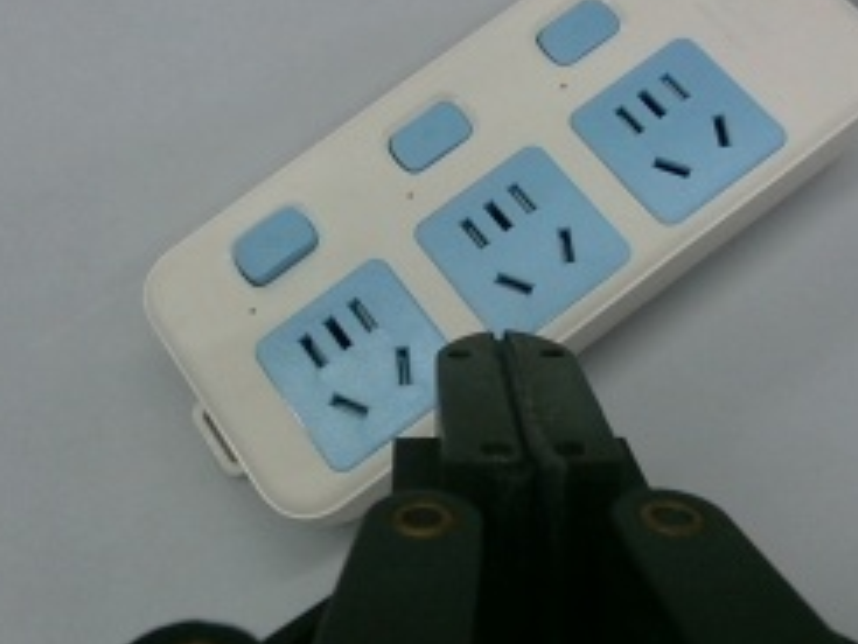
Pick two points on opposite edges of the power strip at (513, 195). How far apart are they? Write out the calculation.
Actual span: about 7.1 cm
Opposite edges: (423, 72), (607, 323)
Span in pixels = sqrt((607 - 423)^2 + (323 - 72)^2) = 311 px
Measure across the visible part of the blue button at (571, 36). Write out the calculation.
Actual span: about 1.8 cm
Opposite edges: (547, 55), (608, 9)
Span in pixels = sqrt((608 - 547)^2 + (55 - 9)^2) = 76 px
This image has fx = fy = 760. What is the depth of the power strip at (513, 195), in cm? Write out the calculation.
Depth = focal length * actual span / span in pixels = 760 * 7.1 / 311 = 17.4 cm
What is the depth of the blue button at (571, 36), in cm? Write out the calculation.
Depth = focal length * actual span / span in pixels = 760 * 1.8 / 76 = 18.0 cm
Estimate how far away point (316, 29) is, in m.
0.216
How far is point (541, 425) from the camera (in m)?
0.089
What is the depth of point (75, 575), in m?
0.183
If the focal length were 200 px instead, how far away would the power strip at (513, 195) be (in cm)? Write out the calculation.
Depth = focal length * actual span / span in pixels = 200 * 7.1 / 311 = 4.6 cm
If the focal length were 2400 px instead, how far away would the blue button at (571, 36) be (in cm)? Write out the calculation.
Depth = focal length * actual span / span in pixels = 2400 * 1.8 / 76 = 56.8 cm
